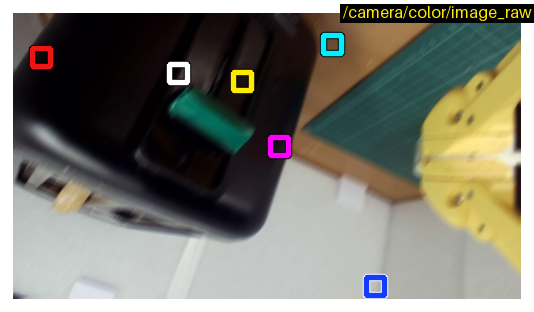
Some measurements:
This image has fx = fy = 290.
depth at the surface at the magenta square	30.5 centimeters
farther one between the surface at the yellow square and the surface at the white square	The surface at the yellow square
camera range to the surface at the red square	18.8 centimeters
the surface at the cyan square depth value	42.0 centimeters
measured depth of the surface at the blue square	74.4 centimeters
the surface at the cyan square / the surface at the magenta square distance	20.5 centimeters
